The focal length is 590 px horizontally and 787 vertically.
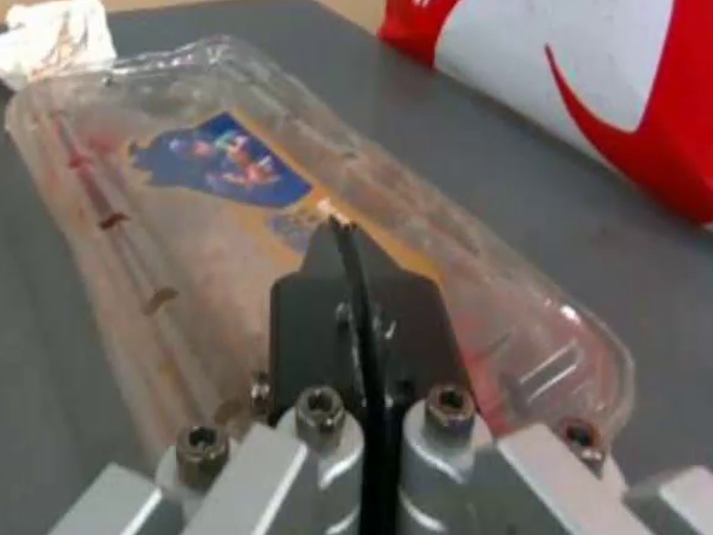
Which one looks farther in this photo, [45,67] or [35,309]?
[45,67]

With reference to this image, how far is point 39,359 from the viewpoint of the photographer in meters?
0.168

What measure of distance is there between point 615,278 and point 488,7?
138 mm

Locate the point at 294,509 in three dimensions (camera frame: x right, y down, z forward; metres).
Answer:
(-0.009, 0.025, 0.080)

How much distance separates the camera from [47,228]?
0.702ft

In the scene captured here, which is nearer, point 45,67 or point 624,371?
point 624,371

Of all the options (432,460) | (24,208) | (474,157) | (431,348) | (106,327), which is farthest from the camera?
(474,157)

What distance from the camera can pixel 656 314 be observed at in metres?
0.231

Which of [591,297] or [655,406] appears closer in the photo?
[655,406]

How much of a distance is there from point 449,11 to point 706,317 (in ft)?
0.619

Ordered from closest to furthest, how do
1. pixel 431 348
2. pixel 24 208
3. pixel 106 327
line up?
pixel 431 348, pixel 106 327, pixel 24 208

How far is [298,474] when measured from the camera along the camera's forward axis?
81mm

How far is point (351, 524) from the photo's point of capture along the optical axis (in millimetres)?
94

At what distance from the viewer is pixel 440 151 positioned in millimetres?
304

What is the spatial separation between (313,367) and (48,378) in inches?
4.04

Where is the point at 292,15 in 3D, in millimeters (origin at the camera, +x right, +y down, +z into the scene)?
(-50, -144, 442)

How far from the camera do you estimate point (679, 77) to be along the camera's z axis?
0.254 meters

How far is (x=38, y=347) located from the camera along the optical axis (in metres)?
0.171

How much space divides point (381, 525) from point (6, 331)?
0.135m

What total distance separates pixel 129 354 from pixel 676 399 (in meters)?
0.174

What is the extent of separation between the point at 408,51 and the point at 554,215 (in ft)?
0.568

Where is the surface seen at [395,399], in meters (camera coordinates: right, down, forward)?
(0.006, 0.016, 0.099)

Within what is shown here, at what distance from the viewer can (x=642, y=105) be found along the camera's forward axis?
269 millimetres
